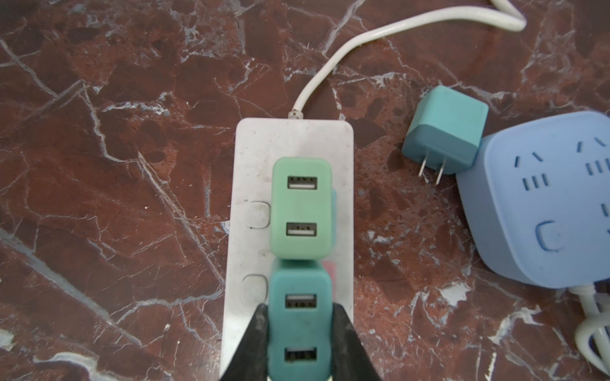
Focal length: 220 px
How much is the distance from the teal two-port plug at (301, 180) to the light blue socket board at (534, 187)? Tell me briefly.
Answer: Around 15.3cm.
Is the breadth of the teal two-port plug at (301, 180) smaller than 1.5cm?
Answer: Nope.
Distance of the teal two-port plug at (301, 180) from the lens? Tell me briefly.
Answer: Roughly 9.2cm.
What distance is the white power strip at (267, 139) from the camera at? Tell me briefly.
Answer: Close to 14.1cm.
